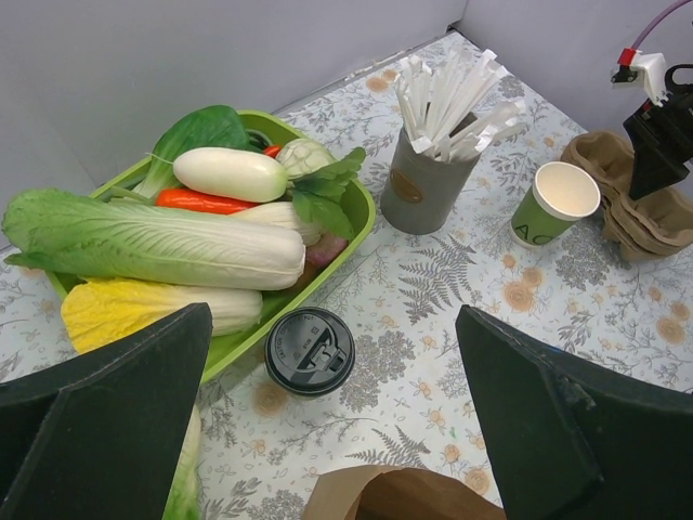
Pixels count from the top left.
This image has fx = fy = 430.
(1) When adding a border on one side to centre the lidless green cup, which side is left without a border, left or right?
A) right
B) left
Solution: B)
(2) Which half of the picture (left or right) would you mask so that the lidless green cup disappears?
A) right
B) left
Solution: A)
